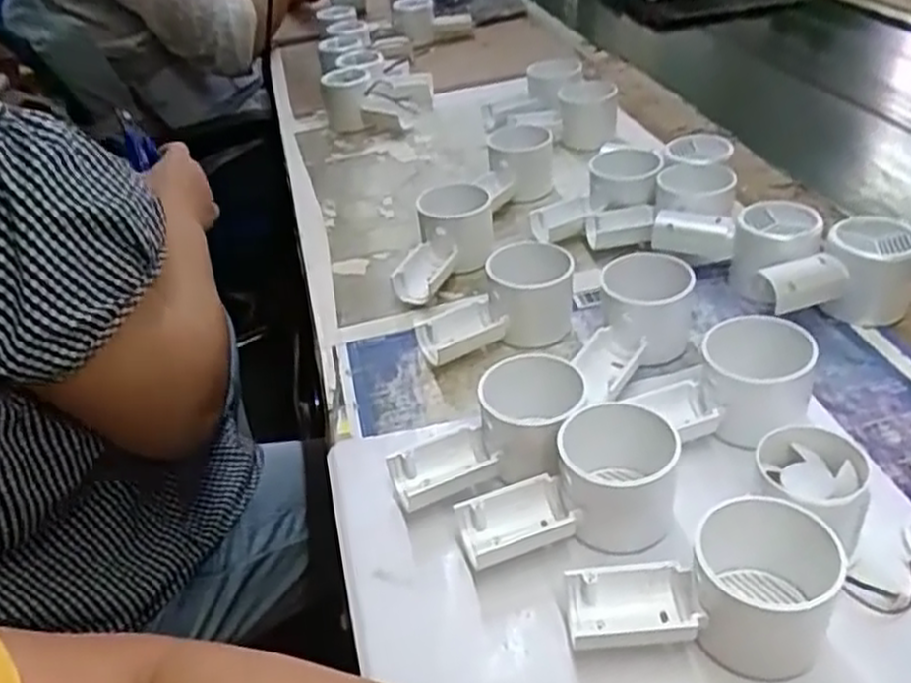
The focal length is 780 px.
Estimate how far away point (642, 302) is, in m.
0.49
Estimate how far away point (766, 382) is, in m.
0.42
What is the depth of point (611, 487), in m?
0.37
